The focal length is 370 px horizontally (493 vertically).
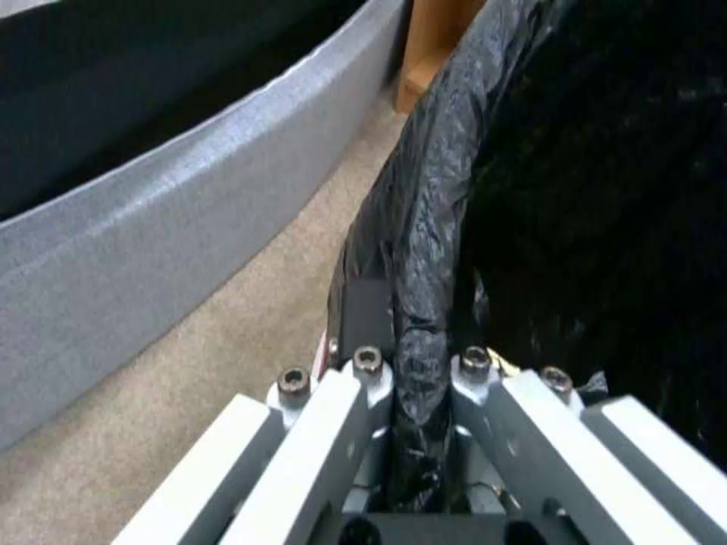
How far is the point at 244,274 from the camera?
56.4 cm

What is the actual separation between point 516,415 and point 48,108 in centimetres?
39.5

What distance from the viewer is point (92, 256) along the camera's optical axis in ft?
1.189

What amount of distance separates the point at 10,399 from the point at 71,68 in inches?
10.26

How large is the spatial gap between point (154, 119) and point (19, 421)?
28.4 centimetres

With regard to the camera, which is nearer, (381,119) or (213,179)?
(213,179)

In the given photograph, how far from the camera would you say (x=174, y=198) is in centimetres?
40.5

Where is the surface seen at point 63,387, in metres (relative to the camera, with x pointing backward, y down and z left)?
(-0.410, 0.099, 0.339)

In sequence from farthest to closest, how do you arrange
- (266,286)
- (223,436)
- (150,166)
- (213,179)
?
(266,286), (213,179), (150,166), (223,436)

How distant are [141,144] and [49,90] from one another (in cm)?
9.4

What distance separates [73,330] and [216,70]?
26.4cm

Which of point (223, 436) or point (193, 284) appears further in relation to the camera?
point (193, 284)

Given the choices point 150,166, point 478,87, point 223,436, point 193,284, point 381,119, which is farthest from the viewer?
point 381,119

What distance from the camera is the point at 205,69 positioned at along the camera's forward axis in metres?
0.415

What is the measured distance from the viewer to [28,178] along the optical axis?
1.044 feet

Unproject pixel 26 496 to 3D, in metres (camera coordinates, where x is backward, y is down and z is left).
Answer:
(-0.383, 0.178, 0.355)

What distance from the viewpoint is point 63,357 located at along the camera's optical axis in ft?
1.286

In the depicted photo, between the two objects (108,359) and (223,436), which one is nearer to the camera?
(223,436)

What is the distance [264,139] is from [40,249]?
24.9 cm

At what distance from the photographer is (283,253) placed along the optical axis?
0.596 m

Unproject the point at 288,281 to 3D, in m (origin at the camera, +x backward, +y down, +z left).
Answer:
(-0.572, 0.012, 0.117)

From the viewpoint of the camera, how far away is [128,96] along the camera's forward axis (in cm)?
35.8

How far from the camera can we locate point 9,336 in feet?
1.109
